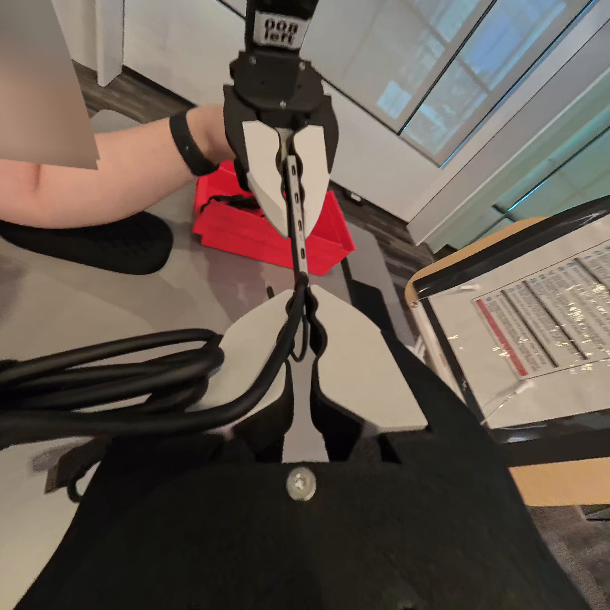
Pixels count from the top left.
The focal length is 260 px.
Q1. Given point (416, 427) and point (448, 303), return the one farther from the camera. Reply in plain English.
A1. That would be point (448, 303).

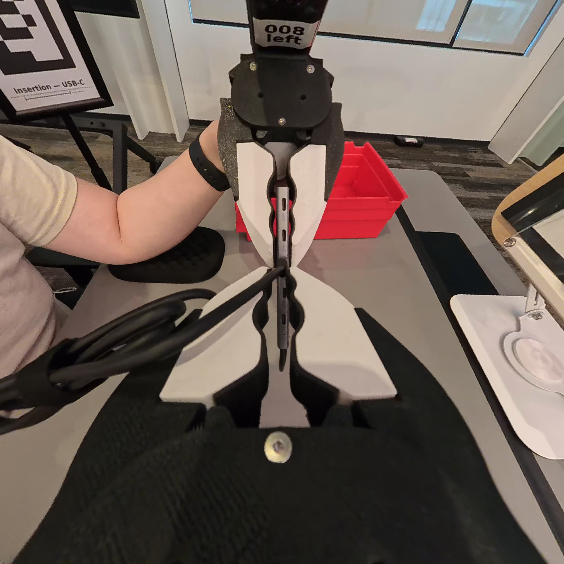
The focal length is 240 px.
Q2. Given point (381, 117) and point (262, 337), return the one farther from the camera. Reply in plain English.
A2. That would be point (381, 117).

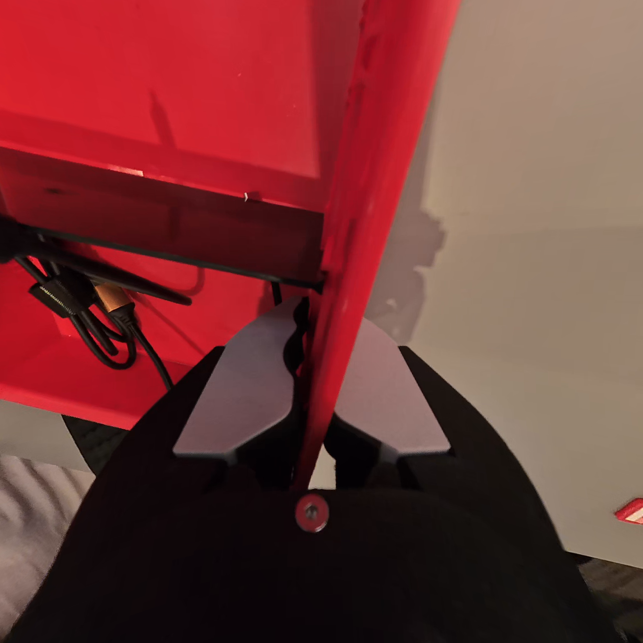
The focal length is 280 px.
Q3. Given point (168, 379) and point (250, 422), return the one farther from the camera. Reply in plain English.
A3. That would be point (168, 379).

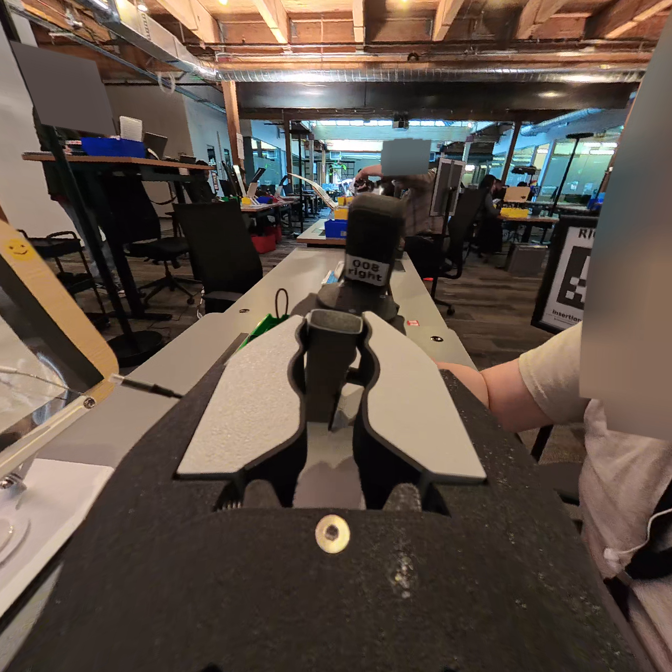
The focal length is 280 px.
Q4. Given point (536, 340) and point (49, 484), return the one farther from the camera. Reply in plain English.
A4. That would be point (536, 340).

